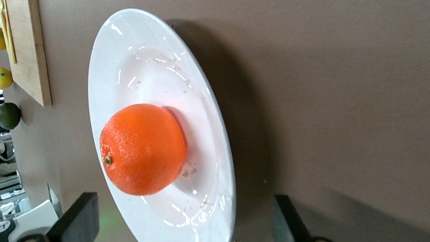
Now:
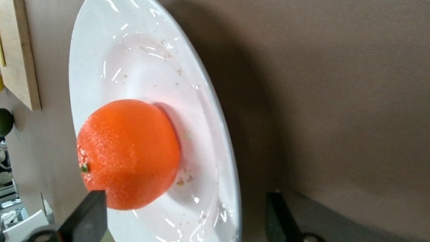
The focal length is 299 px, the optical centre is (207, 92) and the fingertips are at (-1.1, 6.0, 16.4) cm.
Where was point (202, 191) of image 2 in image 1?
[204, 181]
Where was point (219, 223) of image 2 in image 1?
[217, 208]
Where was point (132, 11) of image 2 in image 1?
[146, 31]
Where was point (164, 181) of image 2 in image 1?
[173, 172]
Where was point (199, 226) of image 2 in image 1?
[201, 210]
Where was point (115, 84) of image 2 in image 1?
[129, 89]
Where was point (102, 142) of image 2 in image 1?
[123, 139]
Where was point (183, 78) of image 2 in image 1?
[190, 88]
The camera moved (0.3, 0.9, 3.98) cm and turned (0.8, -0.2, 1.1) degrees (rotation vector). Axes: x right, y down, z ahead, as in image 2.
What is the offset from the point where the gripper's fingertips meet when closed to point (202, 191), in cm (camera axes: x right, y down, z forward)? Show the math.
In image 1: (204, 181)
Lens distortion: small
Corrected for the turn = (204, 181) rotated by (-0.8, 0.2, -1.1) degrees = (207, 186)
Disparity in x = 207 - 202 = 5 px, too small to triangulate
Depth by eye ≈ 19.7 cm
Right of the camera = (x - centre x) · depth / focal length = (202 - 207) · 19.7 / 299 = -0.3 cm
Down from the camera = (y - centre y) · depth / focal length = (191 - 92) · 19.7 / 299 = 6.5 cm
Offset = (right, down, depth) - fingertips = (-0.3, 6.5, 19.7) - (-1.1, 6.0, 16.4) = (0.8, 0.5, 3.3) cm
Would closing now pinch that exact spot? no
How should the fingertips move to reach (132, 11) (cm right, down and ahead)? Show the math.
In image 1: (146, 31)
Lens distortion: small
Corrected for the turn = (146, 31) rotated by (-0.8, 0.2, -1.1) degrees = (146, 37)
Disparity in y = 37 - 11 = 26 px
Pixels from centre = 37 - 92 = -55 px
Depth = (focal length · move down - pixels from centre · move ahead) / disparity = (299 · 0.9 - (-55) · 3.98) / 26 = (269.1 - (-218.9)) / 26 = 488 / 26 = 18.8 cm
Right of the camera = (x - centre x) · depth / focal length = (132 - 207) · 18.8 / 299 = -4.7 cm
Down from the camera = (y - centre y) · depth / focal length = (11 - 92) · 18.8 / 299 = -5.1 cm
Offset = (right, down, depth) - fingertips = (-4.7, -5.1, 18.8) - (-1.1, 6.0, 16.4) = (-3.6, -11.1, 2.4) cm
Would closing now pinch that exact spot? no
